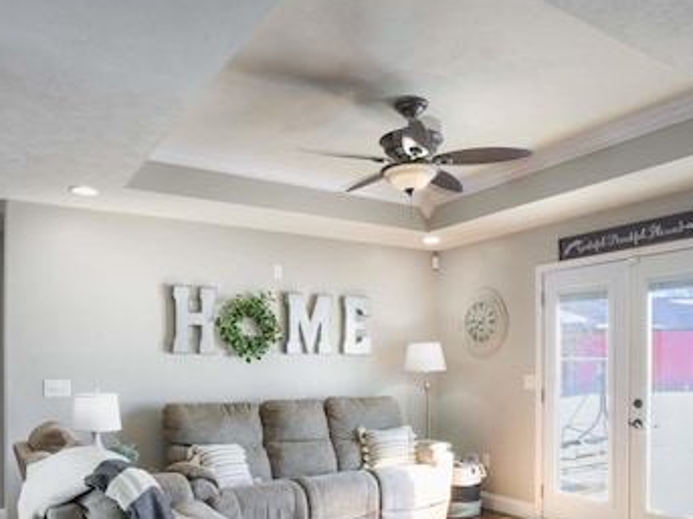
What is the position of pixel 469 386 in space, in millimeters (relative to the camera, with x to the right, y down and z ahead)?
(1167, 1216, 5823)

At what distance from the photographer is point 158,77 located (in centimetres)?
250

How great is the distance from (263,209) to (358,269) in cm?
142

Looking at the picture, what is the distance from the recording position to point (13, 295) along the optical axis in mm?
4380

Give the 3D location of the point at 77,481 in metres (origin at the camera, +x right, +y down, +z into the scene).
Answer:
(-0.87, 0.73, 1.98)

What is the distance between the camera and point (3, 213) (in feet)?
15.4

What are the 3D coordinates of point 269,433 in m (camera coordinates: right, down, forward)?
(-0.61, 1.39, 4.85)

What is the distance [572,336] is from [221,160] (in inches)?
120

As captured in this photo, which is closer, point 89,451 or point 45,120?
point 89,451

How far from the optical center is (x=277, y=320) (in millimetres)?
5364

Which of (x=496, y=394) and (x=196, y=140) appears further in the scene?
(x=496, y=394)

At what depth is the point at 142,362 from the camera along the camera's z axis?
4789 millimetres

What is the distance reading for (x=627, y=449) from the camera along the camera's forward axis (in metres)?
4.46

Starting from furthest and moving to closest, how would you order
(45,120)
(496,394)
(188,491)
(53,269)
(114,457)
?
(496,394) > (53,269) > (188,491) > (45,120) > (114,457)

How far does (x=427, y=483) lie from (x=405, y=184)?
99.6 inches

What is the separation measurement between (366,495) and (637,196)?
2.88 meters

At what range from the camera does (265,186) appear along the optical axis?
482 cm

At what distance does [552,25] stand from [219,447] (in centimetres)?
338

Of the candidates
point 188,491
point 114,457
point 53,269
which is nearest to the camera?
point 114,457

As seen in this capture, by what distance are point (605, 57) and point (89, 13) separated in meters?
2.33

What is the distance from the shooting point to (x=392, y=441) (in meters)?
4.99

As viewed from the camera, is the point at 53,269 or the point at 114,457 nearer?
the point at 114,457

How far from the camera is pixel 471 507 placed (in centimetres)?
518
